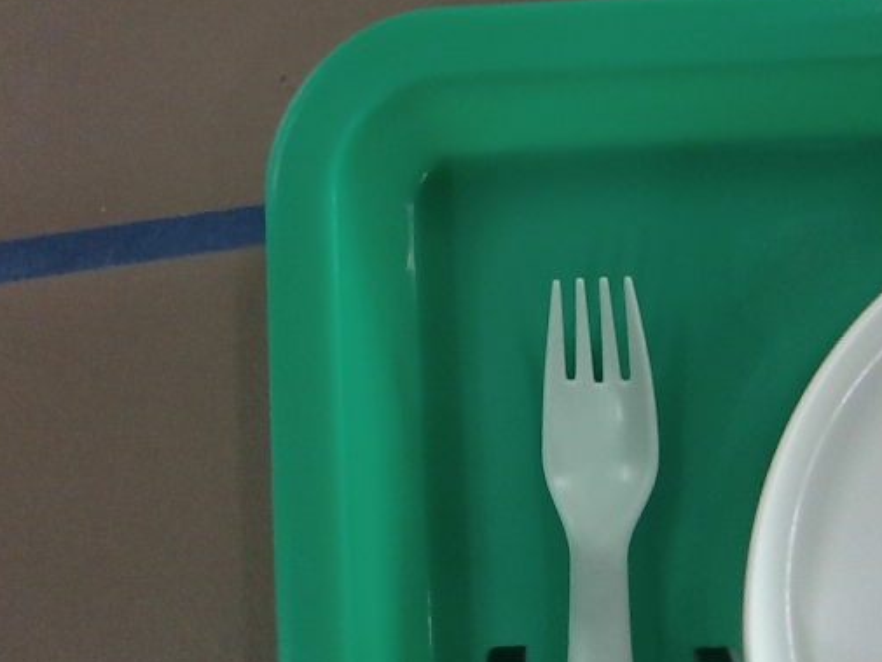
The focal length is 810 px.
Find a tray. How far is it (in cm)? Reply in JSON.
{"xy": [760, 152], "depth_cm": 19.5}
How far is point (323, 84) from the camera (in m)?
0.163
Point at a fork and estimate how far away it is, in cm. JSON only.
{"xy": [598, 423], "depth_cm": 18.4}
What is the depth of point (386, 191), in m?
0.182
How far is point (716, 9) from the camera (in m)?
0.163
